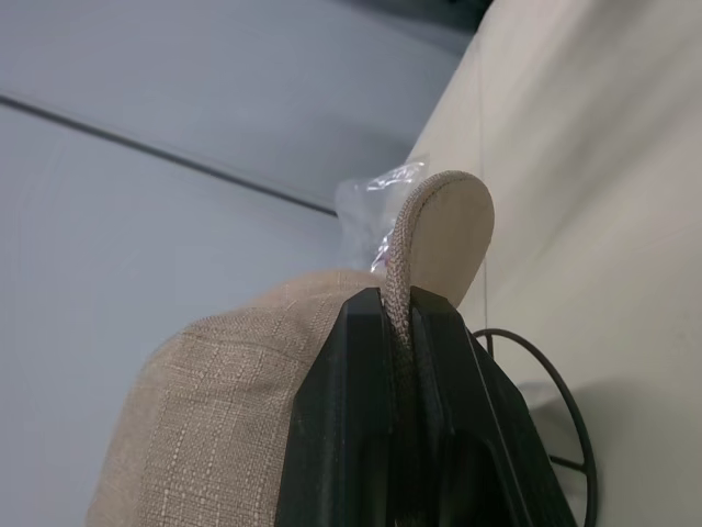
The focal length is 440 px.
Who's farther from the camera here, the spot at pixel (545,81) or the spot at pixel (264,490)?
the spot at pixel (545,81)
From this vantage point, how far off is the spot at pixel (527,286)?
29.5 centimetres
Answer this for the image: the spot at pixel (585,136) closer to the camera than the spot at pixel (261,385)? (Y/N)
N
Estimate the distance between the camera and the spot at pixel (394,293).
8.3 centimetres
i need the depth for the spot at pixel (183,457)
8.7 centimetres
